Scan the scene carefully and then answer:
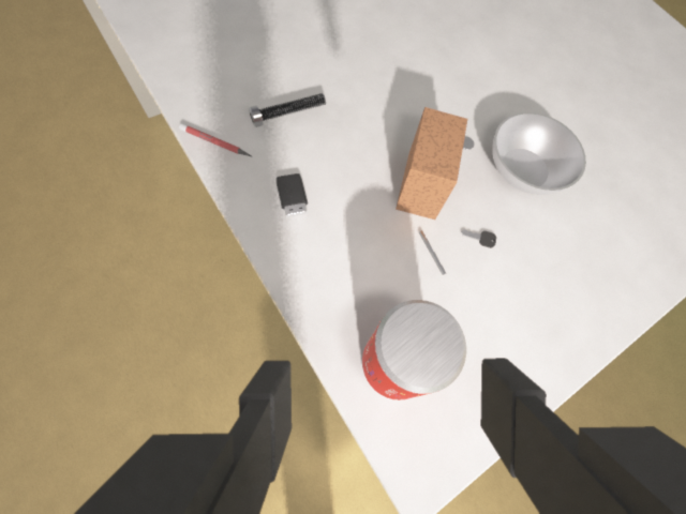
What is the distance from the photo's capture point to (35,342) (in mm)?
1065

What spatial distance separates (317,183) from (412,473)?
33.1 centimetres

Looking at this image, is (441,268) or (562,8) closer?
(441,268)

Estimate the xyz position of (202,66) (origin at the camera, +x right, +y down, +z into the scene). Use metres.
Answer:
(-0.188, -0.257, 0.544)

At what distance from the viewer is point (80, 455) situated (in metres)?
0.970

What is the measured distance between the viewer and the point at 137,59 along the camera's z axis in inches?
21.32

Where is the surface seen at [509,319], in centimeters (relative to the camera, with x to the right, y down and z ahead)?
(18.9, 7.1, 43.0)

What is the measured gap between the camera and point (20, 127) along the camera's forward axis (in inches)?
51.65

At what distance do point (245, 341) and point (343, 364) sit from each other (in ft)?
2.449

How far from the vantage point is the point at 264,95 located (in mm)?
532

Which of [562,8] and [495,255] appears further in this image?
[562,8]

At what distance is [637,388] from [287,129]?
4.034ft

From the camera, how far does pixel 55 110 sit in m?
1.345

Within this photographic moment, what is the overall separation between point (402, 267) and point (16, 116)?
1.487m

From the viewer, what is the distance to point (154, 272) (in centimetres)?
115.2

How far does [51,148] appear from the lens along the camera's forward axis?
1290 mm

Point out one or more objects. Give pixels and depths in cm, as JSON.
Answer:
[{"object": "bolt", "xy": [285, 108], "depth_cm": 50.5}, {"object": "pen", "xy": [212, 139], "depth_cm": 49.0}, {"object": "plug", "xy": [292, 194], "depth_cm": 46.5}, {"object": "box", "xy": [432, 164], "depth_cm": 40.3}, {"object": "bowl", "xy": [537, 153], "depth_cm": 51.6}, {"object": "can", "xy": [414, 351], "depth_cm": 30.1}]
